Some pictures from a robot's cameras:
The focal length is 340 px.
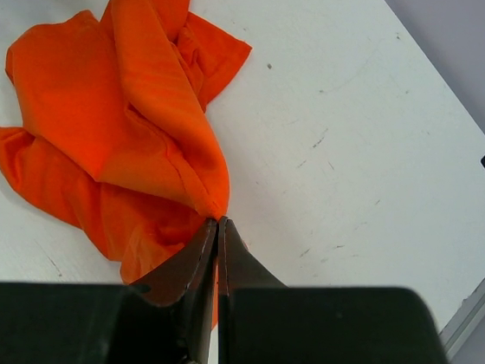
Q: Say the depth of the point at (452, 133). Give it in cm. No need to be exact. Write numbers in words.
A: forty-eight centimetres
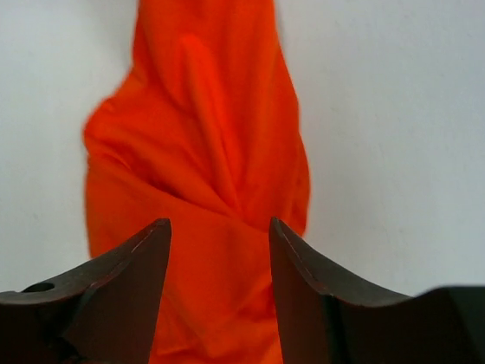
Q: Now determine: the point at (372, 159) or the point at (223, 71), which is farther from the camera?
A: the point at (372, 159)
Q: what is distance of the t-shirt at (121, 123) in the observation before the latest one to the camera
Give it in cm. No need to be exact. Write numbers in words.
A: thirty centimetres
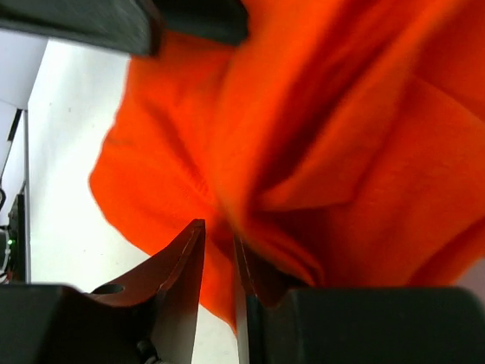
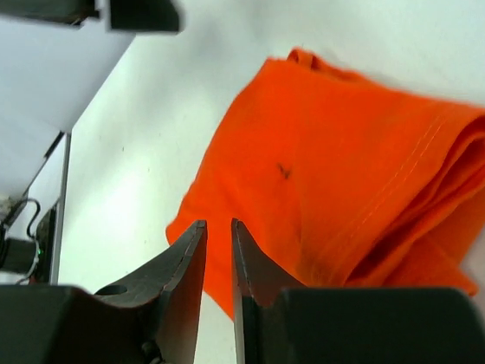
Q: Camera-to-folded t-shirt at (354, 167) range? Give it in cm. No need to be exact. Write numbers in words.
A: seventeen centimetres
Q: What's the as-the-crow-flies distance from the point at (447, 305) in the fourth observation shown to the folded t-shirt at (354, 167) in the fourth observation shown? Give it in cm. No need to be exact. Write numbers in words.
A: fourteen centimetres
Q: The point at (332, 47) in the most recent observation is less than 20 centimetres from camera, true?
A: no
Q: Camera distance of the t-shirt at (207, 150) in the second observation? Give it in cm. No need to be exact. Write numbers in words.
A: twenty-nine centimetres
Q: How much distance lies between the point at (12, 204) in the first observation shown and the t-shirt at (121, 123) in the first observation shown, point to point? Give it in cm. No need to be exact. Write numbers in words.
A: fourteen centimetres
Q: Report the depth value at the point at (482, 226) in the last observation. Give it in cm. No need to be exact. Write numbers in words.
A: sixteen centimetres
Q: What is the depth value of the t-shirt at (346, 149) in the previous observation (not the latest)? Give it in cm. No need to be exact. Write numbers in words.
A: eleven centimetres
